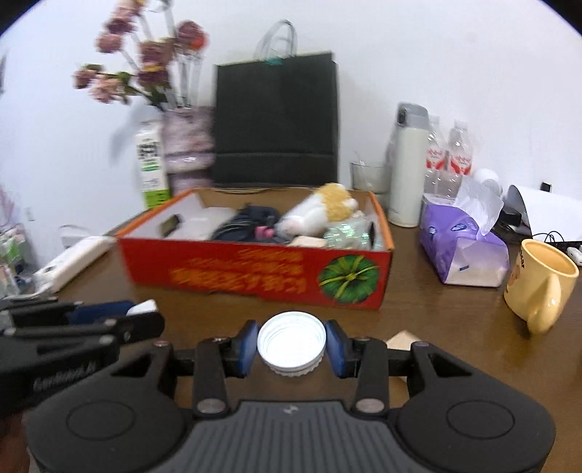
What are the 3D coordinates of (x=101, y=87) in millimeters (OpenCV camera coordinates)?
(-390, -355, 359)

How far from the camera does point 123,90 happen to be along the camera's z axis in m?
0.409

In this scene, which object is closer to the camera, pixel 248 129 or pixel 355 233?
pixel 355 233

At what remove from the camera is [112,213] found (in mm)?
782

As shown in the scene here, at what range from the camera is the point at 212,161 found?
21.61 inches

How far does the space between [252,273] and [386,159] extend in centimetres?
43.5

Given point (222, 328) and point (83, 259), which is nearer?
point (222, 328)

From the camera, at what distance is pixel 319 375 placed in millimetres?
195

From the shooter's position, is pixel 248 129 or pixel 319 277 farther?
pixel 248 129

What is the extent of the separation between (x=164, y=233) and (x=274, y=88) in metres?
0.330

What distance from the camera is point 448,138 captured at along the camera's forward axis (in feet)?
1.530

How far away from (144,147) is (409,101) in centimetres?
62.0

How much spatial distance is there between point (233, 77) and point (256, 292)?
432 mm

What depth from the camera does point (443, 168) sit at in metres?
0.476

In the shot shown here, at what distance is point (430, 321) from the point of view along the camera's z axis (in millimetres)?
254

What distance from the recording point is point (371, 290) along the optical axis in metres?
0.260

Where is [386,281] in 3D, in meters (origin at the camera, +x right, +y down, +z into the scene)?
(0.091, 0.020, 0.254)

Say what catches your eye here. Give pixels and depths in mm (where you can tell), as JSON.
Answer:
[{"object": "white ribbed plastic screw cap", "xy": [291, 344], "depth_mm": 118}, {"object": "pale-yellow ceramic mug", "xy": [542, 287]}, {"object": "purple tissue pack", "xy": [462, 251], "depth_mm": 278}]
